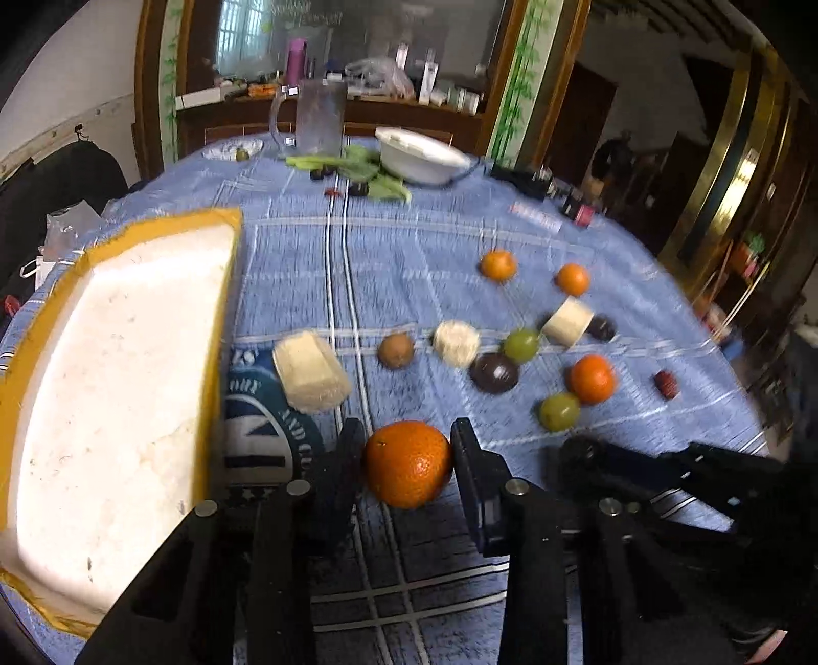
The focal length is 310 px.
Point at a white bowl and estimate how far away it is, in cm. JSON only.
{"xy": [410, 155], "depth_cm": 36.6}
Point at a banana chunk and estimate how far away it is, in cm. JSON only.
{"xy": [311, 372], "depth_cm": 14.6}
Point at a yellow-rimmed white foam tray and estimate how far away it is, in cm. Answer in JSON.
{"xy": [149, 456], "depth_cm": 11.8}
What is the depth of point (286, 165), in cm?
41.3
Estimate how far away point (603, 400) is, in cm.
18.8
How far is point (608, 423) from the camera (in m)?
0.189
